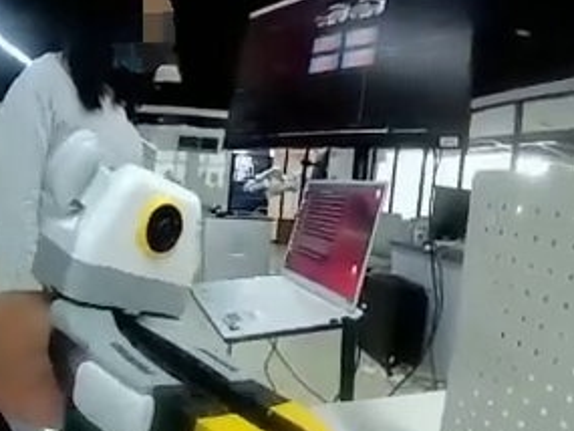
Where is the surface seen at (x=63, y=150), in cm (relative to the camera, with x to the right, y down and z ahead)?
(-10.7, -3.2, 17.8)

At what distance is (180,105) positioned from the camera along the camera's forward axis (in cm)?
568.9

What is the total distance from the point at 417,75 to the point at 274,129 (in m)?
0.34

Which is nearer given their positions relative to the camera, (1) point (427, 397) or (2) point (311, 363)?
(1) point (427, 397)

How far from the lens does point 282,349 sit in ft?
9.41

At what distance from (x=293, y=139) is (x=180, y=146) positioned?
5.25m

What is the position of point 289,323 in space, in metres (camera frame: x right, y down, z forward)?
(0.000, 0.183, 0.720)

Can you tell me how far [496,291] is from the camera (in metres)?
0.39

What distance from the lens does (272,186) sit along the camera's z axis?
16.118 feet

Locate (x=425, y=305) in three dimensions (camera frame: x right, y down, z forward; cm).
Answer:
(87.0, 56.8, 254.6)

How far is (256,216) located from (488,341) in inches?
168.52

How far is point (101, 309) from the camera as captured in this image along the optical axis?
17.3cm

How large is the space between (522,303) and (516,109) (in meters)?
4.72

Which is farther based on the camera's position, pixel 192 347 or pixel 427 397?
pixel 427 397

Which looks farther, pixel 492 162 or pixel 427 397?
pixel 492 162

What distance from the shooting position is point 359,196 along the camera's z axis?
0.82m

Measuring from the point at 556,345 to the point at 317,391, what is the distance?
2141 mm

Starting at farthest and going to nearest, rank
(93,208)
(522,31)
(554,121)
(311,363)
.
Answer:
(554,121) → (522,31) → (311,363) → (93,208)

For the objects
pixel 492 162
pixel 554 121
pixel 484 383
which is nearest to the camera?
pixel 484 383

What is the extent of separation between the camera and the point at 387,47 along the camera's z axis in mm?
689

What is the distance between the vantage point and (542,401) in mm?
301

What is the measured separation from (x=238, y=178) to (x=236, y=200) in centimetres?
27.0

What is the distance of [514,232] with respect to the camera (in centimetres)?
36.6
